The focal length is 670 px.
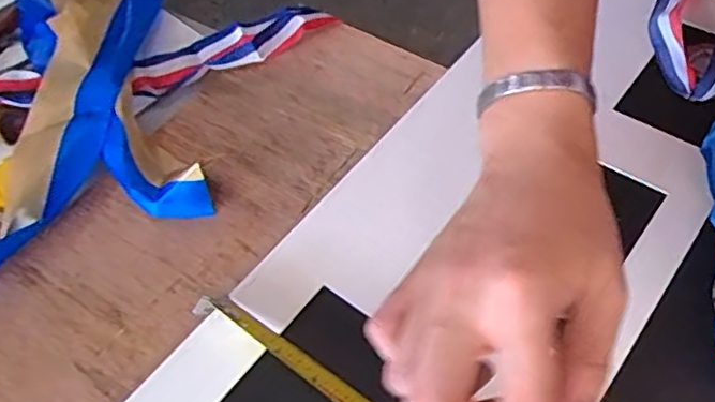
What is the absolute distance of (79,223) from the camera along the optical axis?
435 mm

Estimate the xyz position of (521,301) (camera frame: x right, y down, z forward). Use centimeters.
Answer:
(6.0, 3.7, 23.7)

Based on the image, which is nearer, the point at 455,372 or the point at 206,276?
the point at 455,372

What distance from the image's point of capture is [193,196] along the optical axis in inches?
16.11

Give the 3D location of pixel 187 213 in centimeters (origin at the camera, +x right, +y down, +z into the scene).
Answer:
(-9.6, 0.7, 41.7)

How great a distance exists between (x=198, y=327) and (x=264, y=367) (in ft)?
0.15

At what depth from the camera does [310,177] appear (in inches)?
16.53

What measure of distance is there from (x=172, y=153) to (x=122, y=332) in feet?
0.40

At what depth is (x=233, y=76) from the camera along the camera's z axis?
18.99 inches

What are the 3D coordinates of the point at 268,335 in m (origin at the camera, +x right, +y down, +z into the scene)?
(-0.043, 0.068, 0.354)

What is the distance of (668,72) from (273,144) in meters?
0.26

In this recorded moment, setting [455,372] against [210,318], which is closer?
[455,372]

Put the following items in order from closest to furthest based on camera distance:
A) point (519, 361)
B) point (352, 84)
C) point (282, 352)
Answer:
point (519, 361)
point (282, 352)
point (352, 84)

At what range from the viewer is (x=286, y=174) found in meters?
0.42

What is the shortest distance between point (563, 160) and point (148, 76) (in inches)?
12.24

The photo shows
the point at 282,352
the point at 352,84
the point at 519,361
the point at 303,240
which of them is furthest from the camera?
the point at 352,84

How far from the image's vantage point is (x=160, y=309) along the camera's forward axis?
38.8 centimetres

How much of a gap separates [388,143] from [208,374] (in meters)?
0.16

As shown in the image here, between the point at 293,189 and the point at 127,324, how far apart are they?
0.11 metres

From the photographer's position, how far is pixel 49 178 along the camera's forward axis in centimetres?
44.8

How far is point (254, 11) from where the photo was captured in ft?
6.45

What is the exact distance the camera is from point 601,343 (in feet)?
0.82

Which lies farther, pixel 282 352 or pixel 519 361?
pixel 282 352
